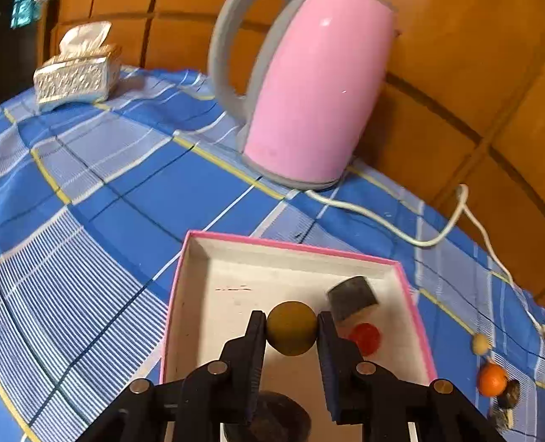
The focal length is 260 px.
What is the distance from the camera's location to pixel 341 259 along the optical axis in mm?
208

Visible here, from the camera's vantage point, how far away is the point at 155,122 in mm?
332

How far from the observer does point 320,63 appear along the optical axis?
206 mm

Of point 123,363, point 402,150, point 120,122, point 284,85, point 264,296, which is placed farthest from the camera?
point 402,150

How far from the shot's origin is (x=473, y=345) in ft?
0.692

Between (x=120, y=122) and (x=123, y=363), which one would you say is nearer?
(x=123, y=363)

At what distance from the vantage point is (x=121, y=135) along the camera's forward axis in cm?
30.1

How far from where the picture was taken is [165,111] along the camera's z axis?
14.56 inches

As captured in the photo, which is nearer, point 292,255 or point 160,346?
point 160,346

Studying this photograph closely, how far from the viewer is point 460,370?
0.187 metres

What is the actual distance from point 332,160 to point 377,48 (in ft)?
0.460

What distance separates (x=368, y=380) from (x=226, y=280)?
0.485 ft

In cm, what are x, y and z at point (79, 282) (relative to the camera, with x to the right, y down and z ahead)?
(-15.3, 4.2, 15.6)

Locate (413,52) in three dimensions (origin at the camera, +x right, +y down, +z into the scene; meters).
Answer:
(0.209, -0.272, 0.295)

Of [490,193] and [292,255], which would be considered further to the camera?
[490,193]

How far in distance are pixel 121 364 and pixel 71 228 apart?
5.44 inches

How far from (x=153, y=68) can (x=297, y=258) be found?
641 millimetres

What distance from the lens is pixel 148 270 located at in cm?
18.4

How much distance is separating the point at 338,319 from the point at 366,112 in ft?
0.725

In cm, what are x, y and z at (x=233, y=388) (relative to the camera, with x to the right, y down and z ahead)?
(-1.2, 4.7, 6.2)

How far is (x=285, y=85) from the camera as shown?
227 millimetres

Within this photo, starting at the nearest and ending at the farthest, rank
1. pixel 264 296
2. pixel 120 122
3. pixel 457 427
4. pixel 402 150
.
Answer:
pixel 457 427 < pixel 264 296 < pixel 120 122 < pixel 402 150

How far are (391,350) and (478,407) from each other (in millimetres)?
158
